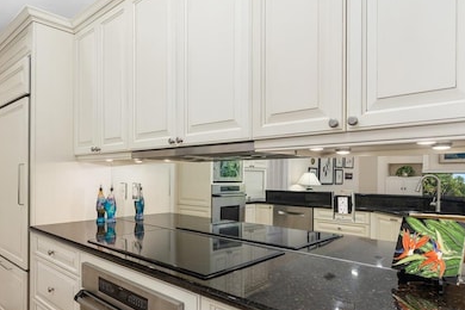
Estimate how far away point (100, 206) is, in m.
2.375
